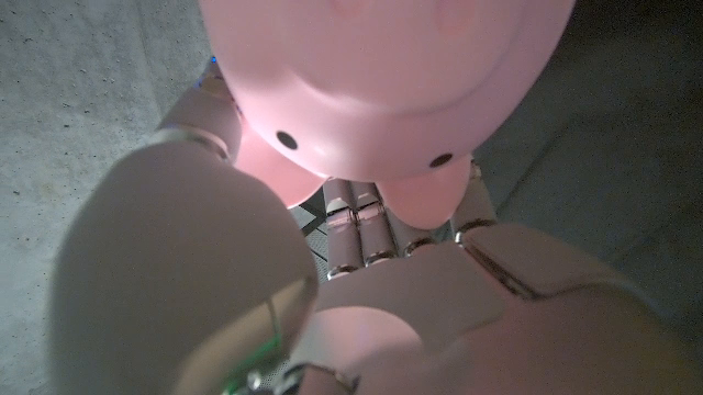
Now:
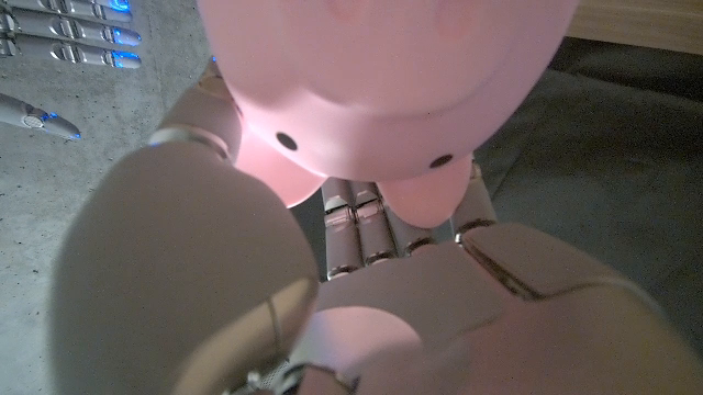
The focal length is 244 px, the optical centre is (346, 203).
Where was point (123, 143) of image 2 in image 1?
[95, 52]
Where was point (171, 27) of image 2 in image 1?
out of view
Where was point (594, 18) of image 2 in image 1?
out of view
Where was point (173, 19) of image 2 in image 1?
out of view
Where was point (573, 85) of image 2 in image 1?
out of view
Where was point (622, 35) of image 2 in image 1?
out of view
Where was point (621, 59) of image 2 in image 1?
out of view
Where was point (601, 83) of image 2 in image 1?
out of view
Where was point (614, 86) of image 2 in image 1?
out of view
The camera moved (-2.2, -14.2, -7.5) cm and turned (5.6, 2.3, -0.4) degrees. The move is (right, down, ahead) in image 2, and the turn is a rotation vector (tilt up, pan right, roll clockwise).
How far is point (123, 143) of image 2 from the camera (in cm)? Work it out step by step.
Match in image 1: (95, 52)
Lens distortion: small, but non-square pixels can throw off triangulation
Depth by eye ≈ 72.3 cm
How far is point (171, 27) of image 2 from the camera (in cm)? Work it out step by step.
Match in image 1: out of view, so can't triangulate
Depth by eye ≈ 72.1 cm
